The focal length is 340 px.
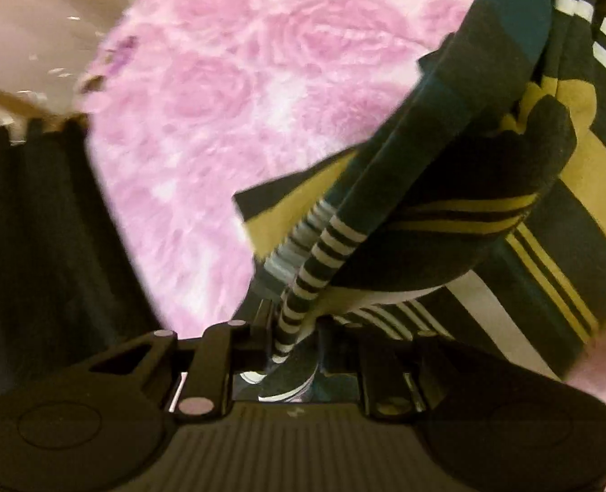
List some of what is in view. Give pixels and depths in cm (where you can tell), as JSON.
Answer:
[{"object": "pink rose-patterned blanket", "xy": [230, 89], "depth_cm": 29.6}, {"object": "striped garment", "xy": [460, 193]}, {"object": "dark mass", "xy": [17, 229]}]

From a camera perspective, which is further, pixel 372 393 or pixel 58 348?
pixel 58 348

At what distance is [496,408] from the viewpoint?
5.6 cm

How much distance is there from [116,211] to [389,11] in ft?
1.15

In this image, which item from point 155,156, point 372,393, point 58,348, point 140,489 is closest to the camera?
point 140,489

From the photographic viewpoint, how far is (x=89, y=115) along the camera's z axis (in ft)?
1.22

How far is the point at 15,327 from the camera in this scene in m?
0.20

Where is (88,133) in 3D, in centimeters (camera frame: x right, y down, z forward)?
(-28.7, -14.8, 36.8)

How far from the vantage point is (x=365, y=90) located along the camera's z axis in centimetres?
25.6

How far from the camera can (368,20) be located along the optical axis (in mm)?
253

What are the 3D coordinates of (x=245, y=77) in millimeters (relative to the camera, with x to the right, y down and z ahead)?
(-55, -161, 292)

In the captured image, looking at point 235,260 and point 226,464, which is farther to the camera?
point 235,260

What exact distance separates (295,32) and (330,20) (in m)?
0.04

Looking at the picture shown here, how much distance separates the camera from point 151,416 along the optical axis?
5.6cm

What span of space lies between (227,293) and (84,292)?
146mm

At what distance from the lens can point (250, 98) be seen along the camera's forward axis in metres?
0.29

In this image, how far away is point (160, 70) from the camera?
33.3 centimetres
